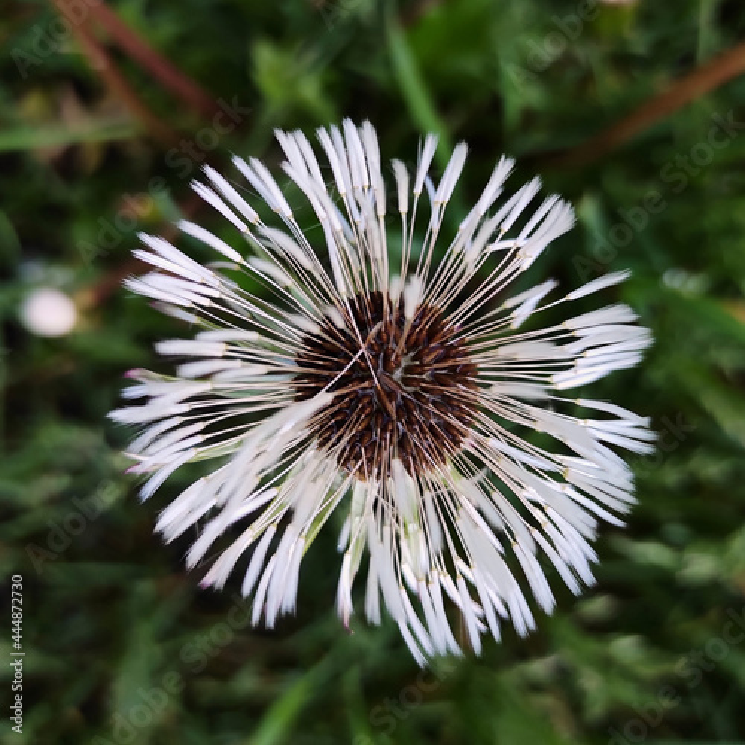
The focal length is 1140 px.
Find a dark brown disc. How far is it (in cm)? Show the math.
Pixel: (389, 388)
Edge pixels: (327, 319), (450, 455)
Apparent size = √((450 - 327)² + (455 - 319)²) = 183 px
Actual size ≈ 1.3 cm
Distance = focal length × actual size / apparent size = 1140 × 1.3 / 183 = 8.1 cm
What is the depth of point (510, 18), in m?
0.10
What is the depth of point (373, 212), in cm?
7.5
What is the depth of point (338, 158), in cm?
7.5
